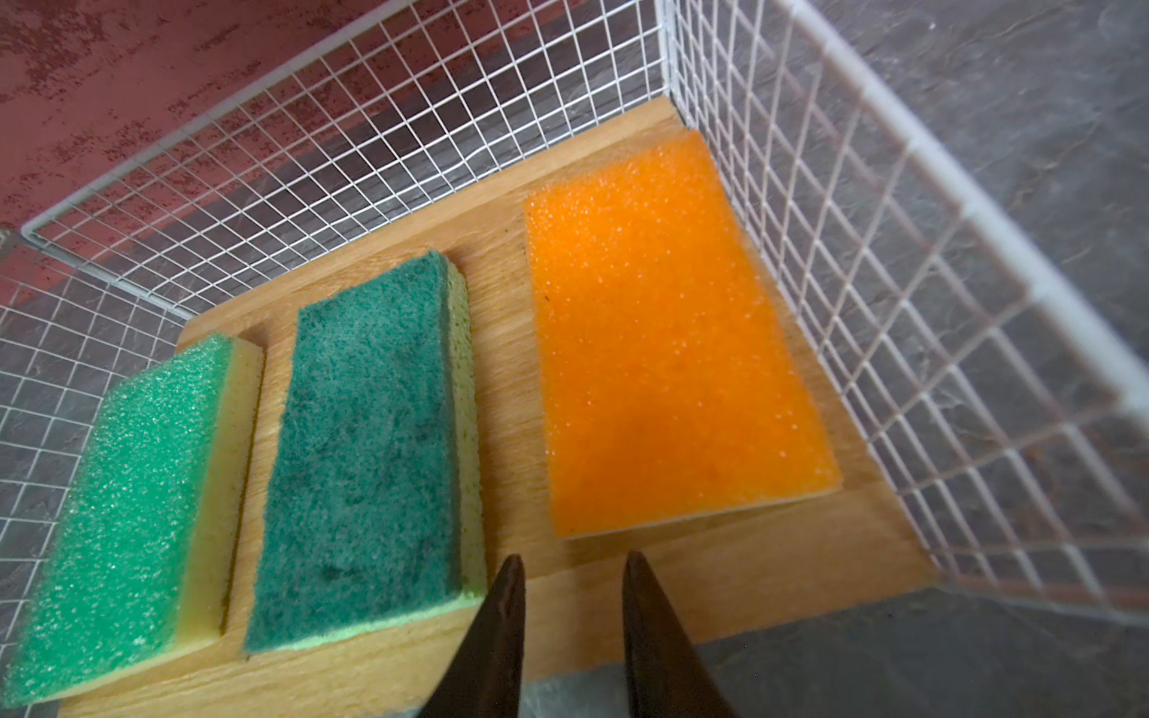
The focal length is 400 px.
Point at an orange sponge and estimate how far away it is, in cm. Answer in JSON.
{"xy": [684, 425], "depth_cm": 10.1}
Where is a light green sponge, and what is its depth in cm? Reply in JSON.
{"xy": [129, 596], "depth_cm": 13.7}
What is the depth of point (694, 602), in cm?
10.2
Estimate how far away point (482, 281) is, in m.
0.17
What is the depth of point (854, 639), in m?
0.10
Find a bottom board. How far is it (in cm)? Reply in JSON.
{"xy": [760, 566], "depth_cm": 10.1}
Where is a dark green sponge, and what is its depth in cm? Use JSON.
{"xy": [373, 514], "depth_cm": 11.6}
